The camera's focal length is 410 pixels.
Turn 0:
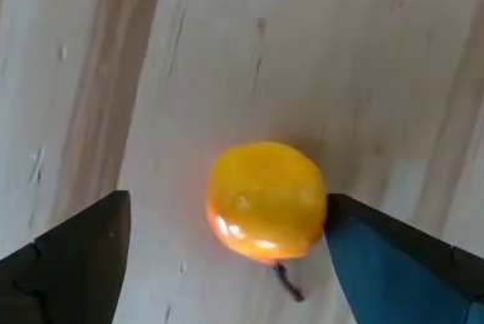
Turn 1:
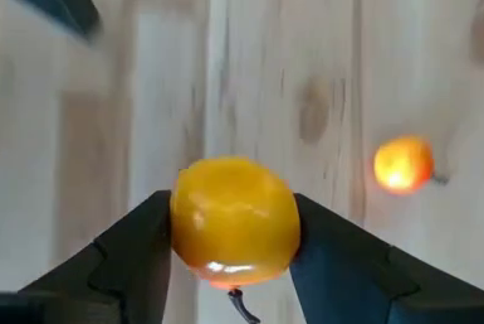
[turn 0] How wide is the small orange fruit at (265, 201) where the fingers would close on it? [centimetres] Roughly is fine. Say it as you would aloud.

Three centimetres

